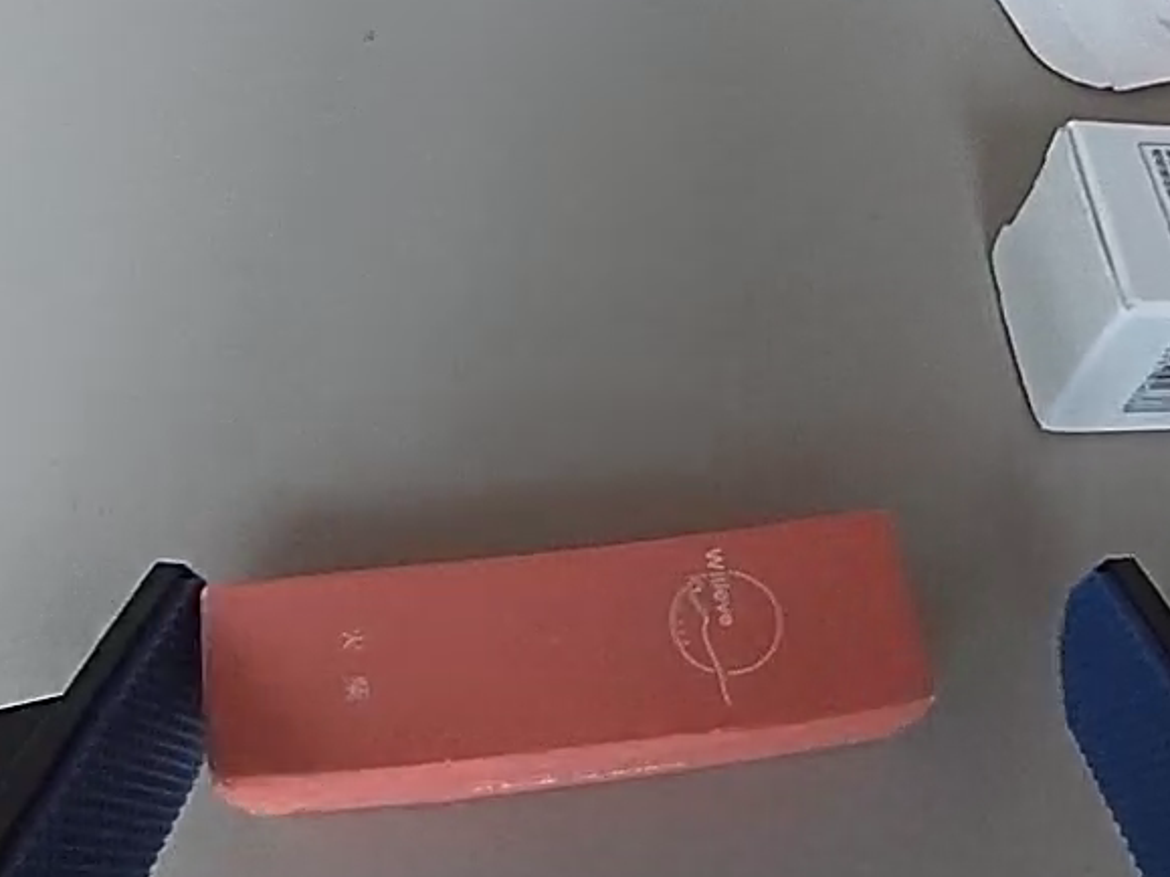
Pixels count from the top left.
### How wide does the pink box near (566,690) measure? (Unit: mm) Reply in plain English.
The span of the pink box near (566,690) from edge to edge is 22 mm.

